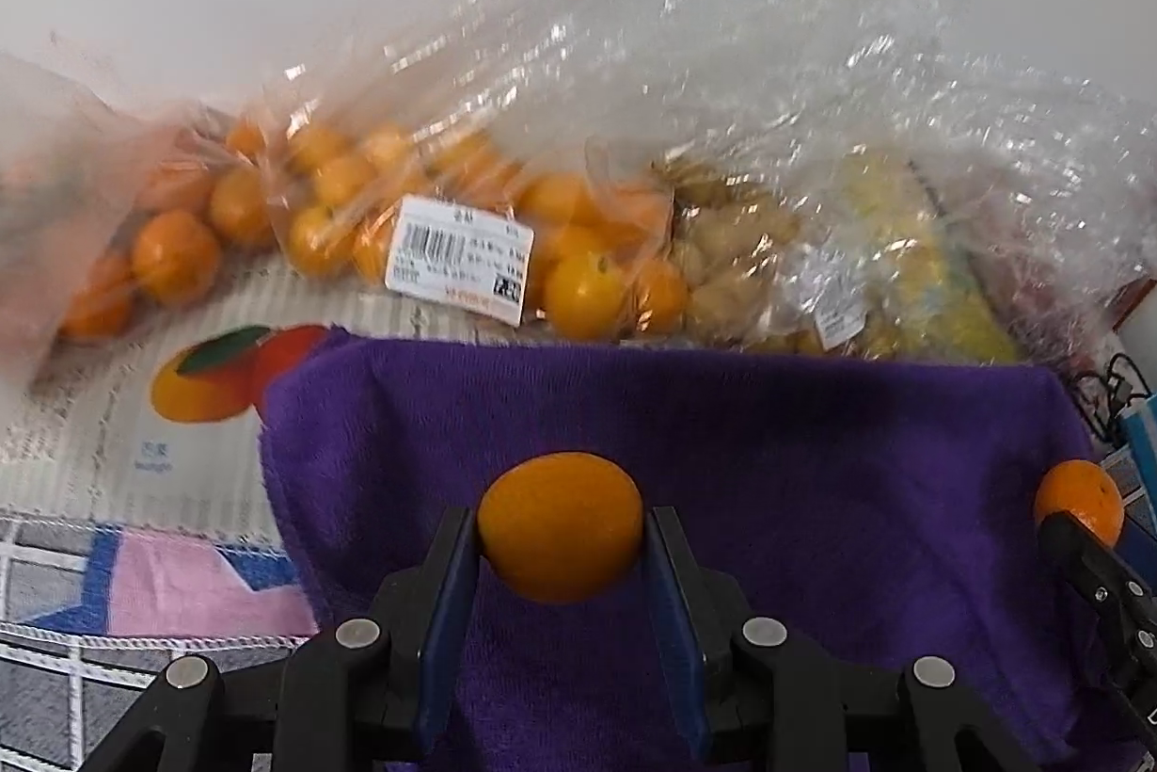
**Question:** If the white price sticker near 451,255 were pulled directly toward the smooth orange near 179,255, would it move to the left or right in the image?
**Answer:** left

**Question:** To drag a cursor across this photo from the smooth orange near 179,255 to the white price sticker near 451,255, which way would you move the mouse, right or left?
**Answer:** right

